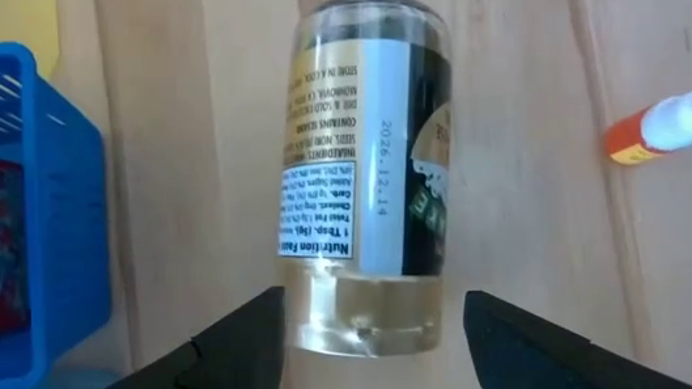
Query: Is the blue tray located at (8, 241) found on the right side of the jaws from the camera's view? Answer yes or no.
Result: no
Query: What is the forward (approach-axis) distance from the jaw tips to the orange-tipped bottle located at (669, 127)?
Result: around 51 millimetres
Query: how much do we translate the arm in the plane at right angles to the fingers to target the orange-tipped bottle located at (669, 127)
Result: 103 millimetres right and 40 millimetres up
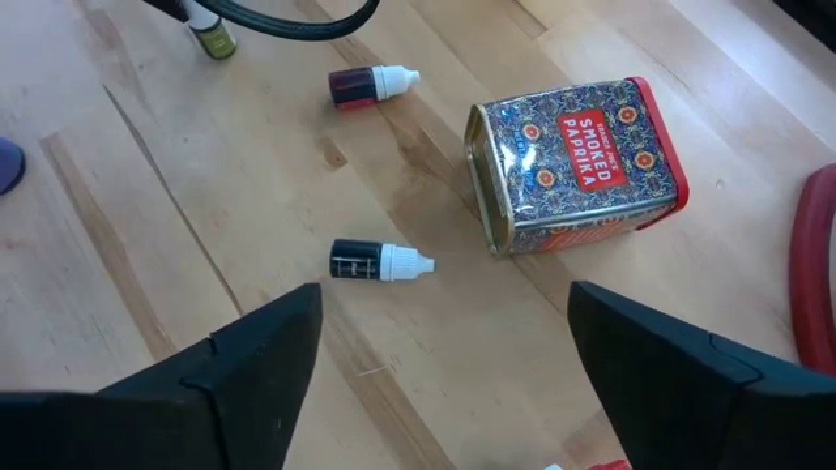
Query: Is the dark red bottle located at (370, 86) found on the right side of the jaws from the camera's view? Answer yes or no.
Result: no
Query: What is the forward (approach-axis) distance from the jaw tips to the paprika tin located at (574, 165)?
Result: around 85 millimetres
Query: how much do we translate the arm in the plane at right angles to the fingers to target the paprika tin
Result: 58 millimetres right and 20 millimetres up
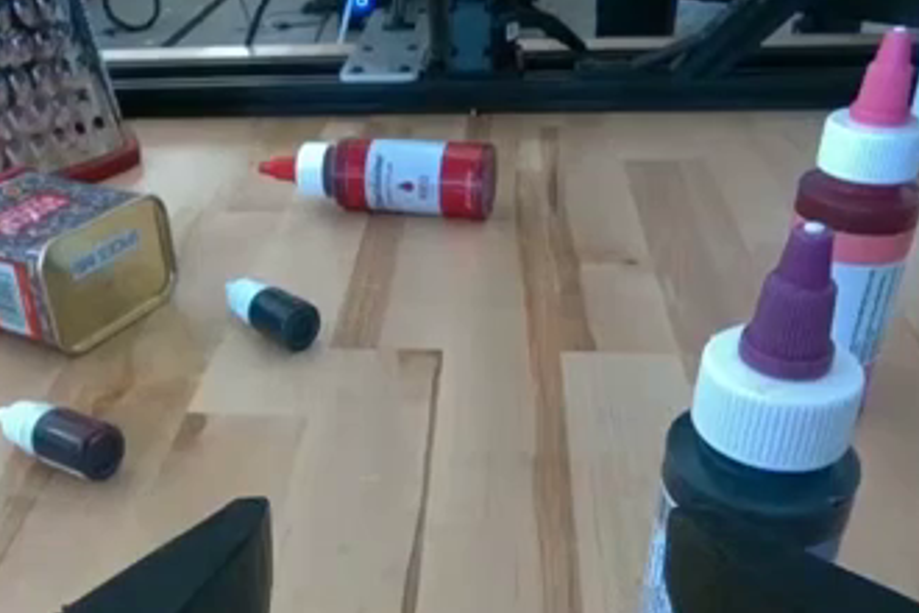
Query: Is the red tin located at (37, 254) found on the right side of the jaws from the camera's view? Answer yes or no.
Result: no
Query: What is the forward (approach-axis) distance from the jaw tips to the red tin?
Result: around 228 millimetres
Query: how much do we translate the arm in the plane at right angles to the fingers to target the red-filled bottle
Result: 123 millimetres right and 20 millimetres up
